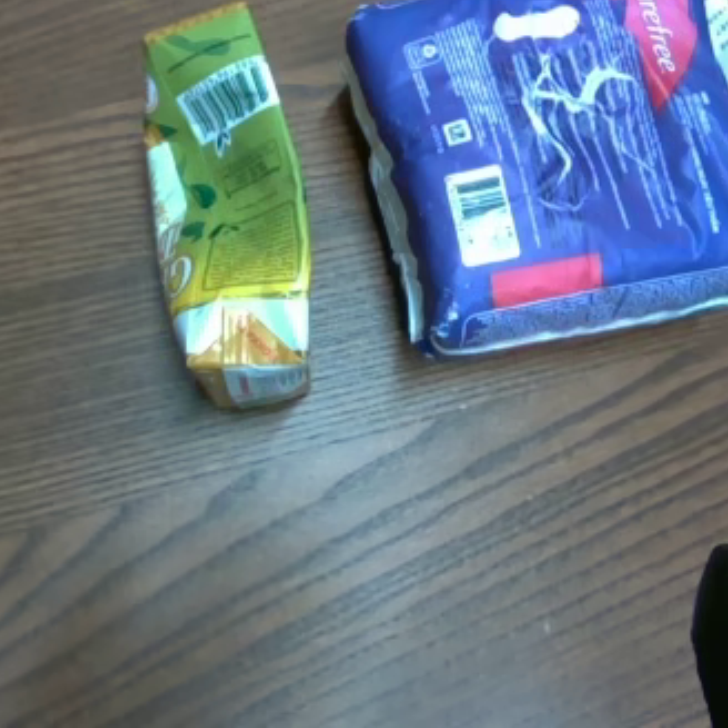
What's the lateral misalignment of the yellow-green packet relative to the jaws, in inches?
Maybe 1.1 inches to the left.

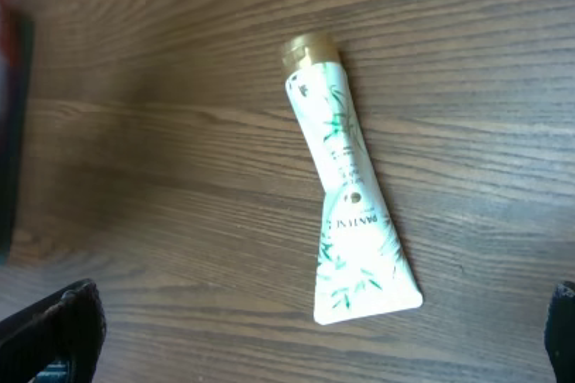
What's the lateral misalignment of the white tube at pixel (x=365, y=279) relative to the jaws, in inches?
Maybe 1.1 inches to the right.

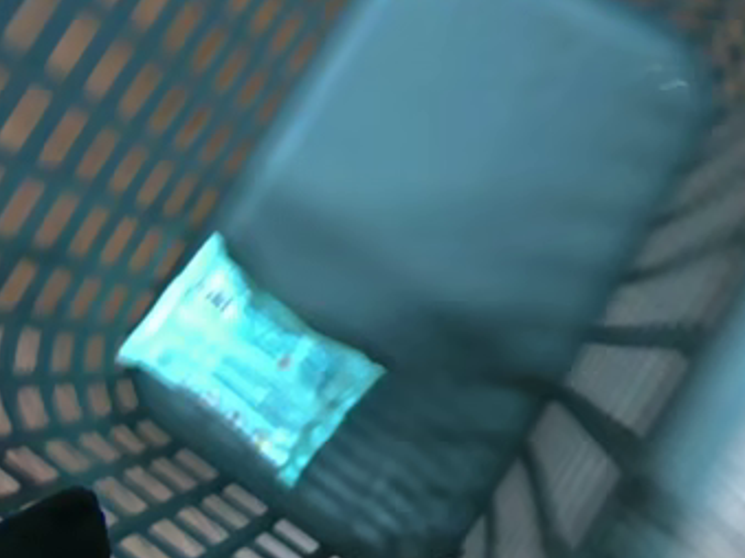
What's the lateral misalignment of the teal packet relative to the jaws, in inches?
Maybe 4.2 inches to the left.

